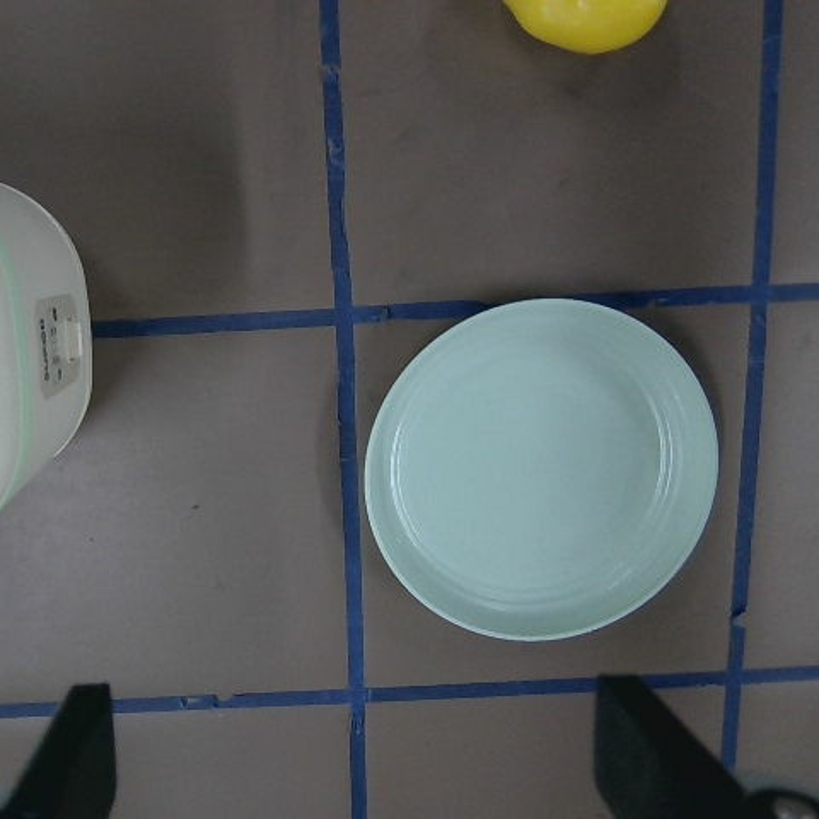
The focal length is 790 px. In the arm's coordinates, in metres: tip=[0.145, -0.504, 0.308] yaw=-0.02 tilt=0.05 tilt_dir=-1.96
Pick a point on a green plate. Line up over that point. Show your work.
Green plate: pixel (543, 453)
Where the gripper would land: (322, 433)
Gap right in the image ~ 0.129 m
Gap up in the image ~ -0.012 m
Image right, in the arm's axes = (cos(yaw), sin(yaw)) = (cos(-0.02), sin(-0.02)) = (1.000, -0.020)
Image up, in the arm's axes = (-sin(yaw), cos(yaw)) = (0.020, 1.000)
Move = gap right * image right + gap up * image up = 0.129 * (1.000, -0.020) + (-0.012) * (0.020, 1.000) = (0.129, -0.015) m
Target = tip + move = (0.145, -0.504) + (0.129, -0.015) = (0.274, -0.519) m
Length of the move = sqrt(0.129**2 + (-0.015)**2) = 0.130 m
Lined up before moving (within 0.02 m)? 0.130 >= 0.02, so no
